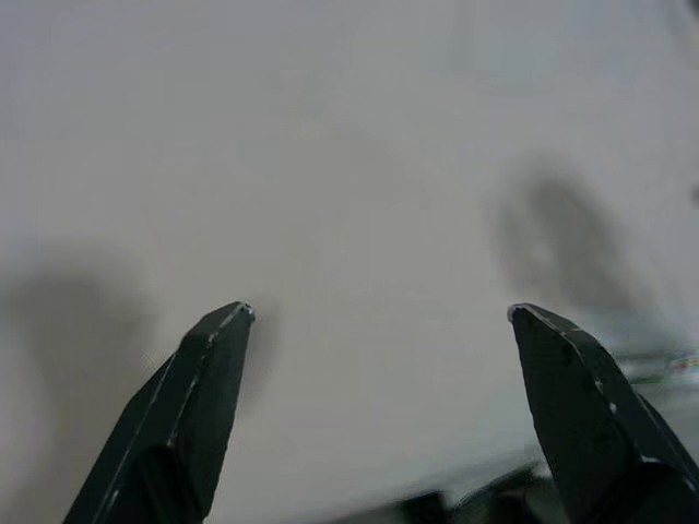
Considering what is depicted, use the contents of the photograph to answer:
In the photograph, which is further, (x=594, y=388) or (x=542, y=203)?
(x=542, y=203)

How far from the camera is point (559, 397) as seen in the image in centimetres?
8.4

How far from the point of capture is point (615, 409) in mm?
68

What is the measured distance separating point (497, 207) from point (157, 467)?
0.281 m

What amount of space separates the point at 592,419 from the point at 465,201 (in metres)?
0.240

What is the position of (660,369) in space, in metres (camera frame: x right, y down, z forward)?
(0.222, 0.079, 0.315)

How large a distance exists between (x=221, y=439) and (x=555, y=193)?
307mm

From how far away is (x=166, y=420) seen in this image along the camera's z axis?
67mm

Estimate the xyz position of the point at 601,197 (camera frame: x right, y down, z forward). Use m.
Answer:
(0.190, -0.047, 0.335)

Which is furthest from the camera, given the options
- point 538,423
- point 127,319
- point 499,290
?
point 499,290

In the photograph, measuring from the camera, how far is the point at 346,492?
0.774 ft

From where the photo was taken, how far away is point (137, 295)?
0.760ft

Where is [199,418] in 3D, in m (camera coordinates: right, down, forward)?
(-0.025, 0.027, 0.074)

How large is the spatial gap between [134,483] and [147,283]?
0.190m

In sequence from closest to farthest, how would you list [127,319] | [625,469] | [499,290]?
[625,469]
[127,319]
[499,290]

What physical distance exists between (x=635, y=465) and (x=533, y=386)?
0.034 meters

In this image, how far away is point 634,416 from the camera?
0.067 metres

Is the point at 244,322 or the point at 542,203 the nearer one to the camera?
the point at 244,322

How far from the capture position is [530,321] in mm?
98

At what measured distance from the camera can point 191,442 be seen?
7.1cm

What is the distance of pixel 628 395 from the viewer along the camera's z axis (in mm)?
70

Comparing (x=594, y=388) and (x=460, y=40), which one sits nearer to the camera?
(x=594, y=388)

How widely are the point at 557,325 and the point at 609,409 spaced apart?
22 mm
